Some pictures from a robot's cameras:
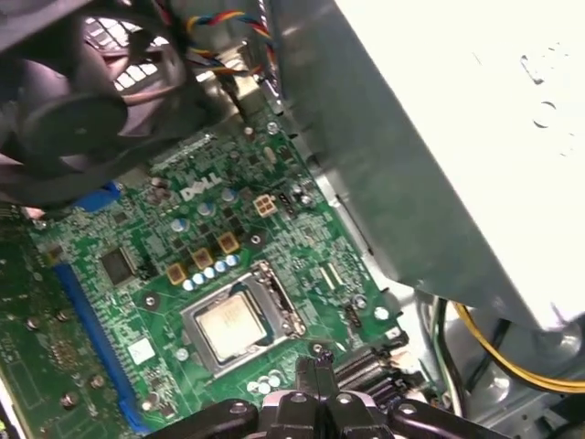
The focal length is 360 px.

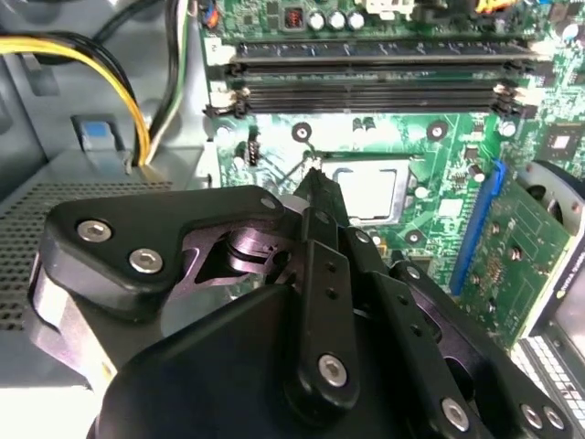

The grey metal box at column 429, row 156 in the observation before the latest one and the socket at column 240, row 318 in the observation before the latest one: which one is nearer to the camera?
The grey metal box.
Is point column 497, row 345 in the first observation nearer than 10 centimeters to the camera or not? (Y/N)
N.
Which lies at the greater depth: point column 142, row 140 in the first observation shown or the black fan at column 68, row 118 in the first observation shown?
Point column 142, row 140 in the first observation shown.
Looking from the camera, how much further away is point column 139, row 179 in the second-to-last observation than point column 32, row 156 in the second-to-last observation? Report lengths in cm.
Approximately 7.8 centimeters.
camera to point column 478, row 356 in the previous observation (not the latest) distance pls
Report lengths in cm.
Approximately 22.3 centimeters.
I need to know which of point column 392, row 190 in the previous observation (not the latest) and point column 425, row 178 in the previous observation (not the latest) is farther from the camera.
Point column 392, row 190 in the previous observation (not the latest).
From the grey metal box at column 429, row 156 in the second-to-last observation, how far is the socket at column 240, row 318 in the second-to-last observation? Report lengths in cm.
Approximately 16.2 centimeters.
